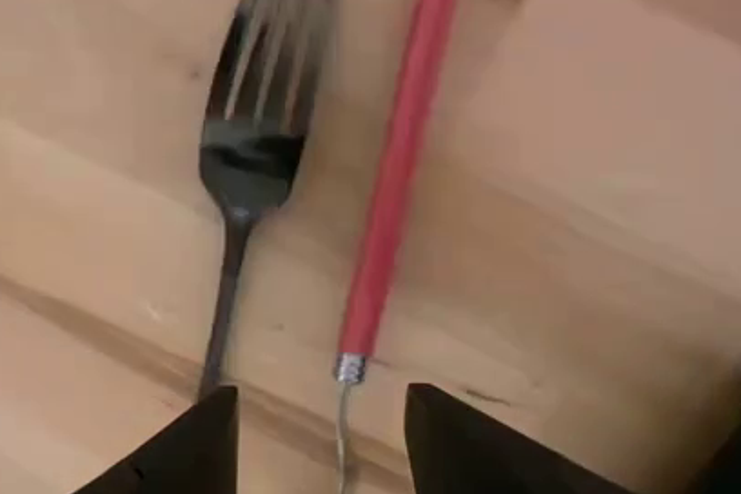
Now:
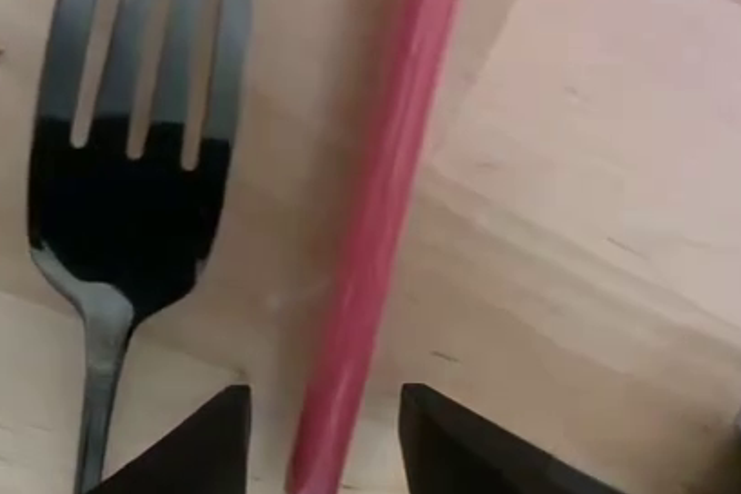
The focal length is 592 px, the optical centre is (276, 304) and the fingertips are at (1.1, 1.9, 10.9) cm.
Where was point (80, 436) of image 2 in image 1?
[217, 301]
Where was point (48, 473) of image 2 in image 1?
[198, 323]
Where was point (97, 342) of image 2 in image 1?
[231, 239]
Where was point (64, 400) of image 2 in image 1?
[209, 277]
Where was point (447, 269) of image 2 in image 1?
[468, 211]
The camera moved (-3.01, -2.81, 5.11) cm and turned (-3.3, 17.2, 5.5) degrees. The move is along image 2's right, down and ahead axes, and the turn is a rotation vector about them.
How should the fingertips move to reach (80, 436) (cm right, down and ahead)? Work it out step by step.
In image 1: (217, 301)
Lens distortion: small
Without the rotation = (217, 301) rotated by (3.3, -17.2, -5.5) degrees = (24, 280)
Parallax in y = 280 - 436 = -156 px
Pixels from centre = 280 - 304 = -24 px
Depth = (focal length * move down - pixels from centre * move ahead) / parallax = (592 * (-2.81) - (-24) * 5.11) / (-156) = (-1663.52 - (-122.64)) / (-156) = -1540.88 / (-156) = 9.9 cm
Right of the camera = (x - centre x) * depth / focal length = (80 - 276) * 9.9 / 592 = -3.3 cm
Down from the camera = (y - centre y) * depth / focal length = (436 - 304) * 9.9 / 592 = 2.2 cm
From the fingertips = (right, down, depth) - fingertips = (-3.3, 2.2, 9.9) - (1.1, 1.9, 10.9) = (-4.4, 0.3, -1.0) cm
Would the fingertips close on that exact spot? maybe
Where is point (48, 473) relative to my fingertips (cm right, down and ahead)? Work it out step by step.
In image 1: (198, 323)
Lens distortion: small
Without the rotation = (198, 323) rotated by (3.3, -17.2, -5.5) degrees = (5, 306)
Parallax in y = 306 - 473 = -167 px
Pixels from centre = 306 - 304 = 2 px
Depth = (focal length * move down - pixels from centre * move ahead) / parallax = (592 * (-2.81) - 2 * 5.11) / (-167) = (-1663.52 - 10.22) / (-167) = -1673.74 / (-167) = 10.0 cm
Right of the camera = (x - centre x) * depth / focal length = (48 - 276) * 10.0 / 592 = -3.9 cm
Down from the camera = (y - centre y) * depth / focal length = (473 - 304) * 10.0 / 592 = 2.9 cm
From the fingertips = (right, down, depth) - fingertips = (-3.9, 2.9, 10.0) - (1.1, 1.9, 10.9) = (-5.0, 1.0, -0.9) cm
Would the fingertips close on that exact spot? maybe
